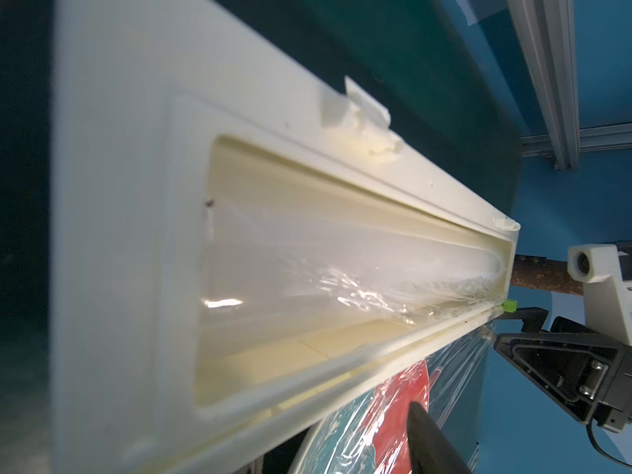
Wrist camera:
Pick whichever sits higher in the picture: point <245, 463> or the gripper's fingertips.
the gripper's fingertips
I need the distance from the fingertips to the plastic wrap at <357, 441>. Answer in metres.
0.171 m
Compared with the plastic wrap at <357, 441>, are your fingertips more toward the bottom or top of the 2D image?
top
